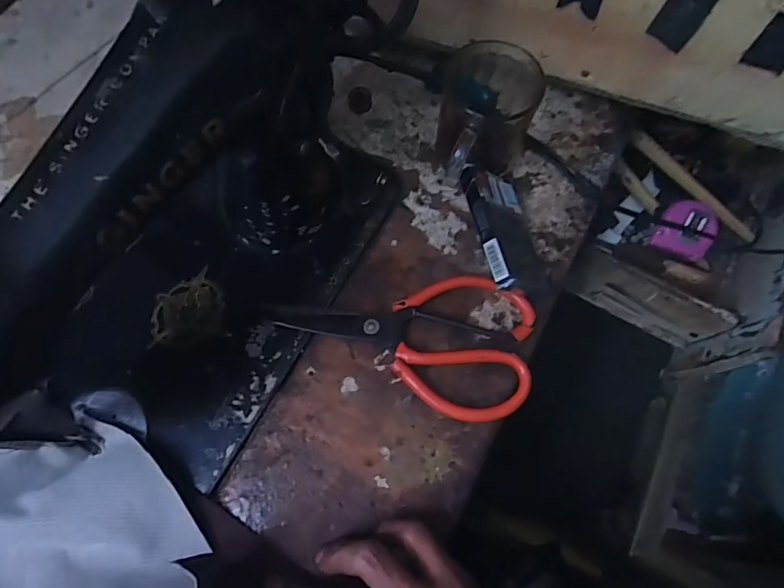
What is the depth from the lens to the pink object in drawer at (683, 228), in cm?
47.3
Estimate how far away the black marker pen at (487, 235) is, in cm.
33.7
